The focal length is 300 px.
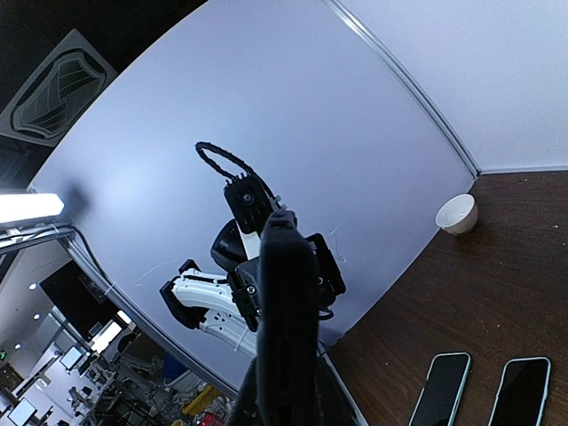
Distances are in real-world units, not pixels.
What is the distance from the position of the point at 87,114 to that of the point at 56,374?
12.504 ft

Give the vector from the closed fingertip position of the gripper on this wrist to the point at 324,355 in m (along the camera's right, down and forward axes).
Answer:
(0.094, 0.330, 0.644)

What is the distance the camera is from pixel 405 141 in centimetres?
82.1

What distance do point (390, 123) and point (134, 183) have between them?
2.354 ft

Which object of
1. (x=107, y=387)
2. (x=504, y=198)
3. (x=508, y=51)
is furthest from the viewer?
(x=107, y=387)

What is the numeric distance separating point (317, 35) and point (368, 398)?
917mm

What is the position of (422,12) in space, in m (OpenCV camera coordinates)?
(0.326, -0.483, 0.577)

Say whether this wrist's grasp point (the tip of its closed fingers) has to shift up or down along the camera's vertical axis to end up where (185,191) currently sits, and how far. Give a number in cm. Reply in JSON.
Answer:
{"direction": "up", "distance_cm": 10.3}

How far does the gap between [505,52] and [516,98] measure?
0.119 meters

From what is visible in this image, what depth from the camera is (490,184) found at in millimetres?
725

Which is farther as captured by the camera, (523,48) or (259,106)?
(259,106)

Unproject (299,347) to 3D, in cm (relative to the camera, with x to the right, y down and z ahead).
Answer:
(0.2, 2.7, 5.4)

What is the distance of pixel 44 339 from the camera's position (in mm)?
3009

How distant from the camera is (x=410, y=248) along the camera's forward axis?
836 millimetres

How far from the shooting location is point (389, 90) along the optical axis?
0.807 meters

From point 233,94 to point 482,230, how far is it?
712mm

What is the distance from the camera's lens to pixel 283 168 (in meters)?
0.765

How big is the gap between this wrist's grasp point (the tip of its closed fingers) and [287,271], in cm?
5.6

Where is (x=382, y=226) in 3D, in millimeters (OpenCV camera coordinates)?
(262, 45, 818)

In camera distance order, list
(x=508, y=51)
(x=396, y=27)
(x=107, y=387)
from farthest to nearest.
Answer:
(x=107, y=387)
(x=396, y=27)
(x=508, y=51)

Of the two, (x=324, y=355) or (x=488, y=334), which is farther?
(x=324, y=355)

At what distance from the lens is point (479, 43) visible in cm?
51.2

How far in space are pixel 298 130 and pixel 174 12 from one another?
245.1 cm

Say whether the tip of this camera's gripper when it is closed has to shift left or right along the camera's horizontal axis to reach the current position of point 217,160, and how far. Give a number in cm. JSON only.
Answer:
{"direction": "left", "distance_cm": 17.9}

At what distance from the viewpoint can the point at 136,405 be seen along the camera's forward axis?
2.937m

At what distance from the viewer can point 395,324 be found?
634 millimetres

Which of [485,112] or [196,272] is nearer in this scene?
[196,272]
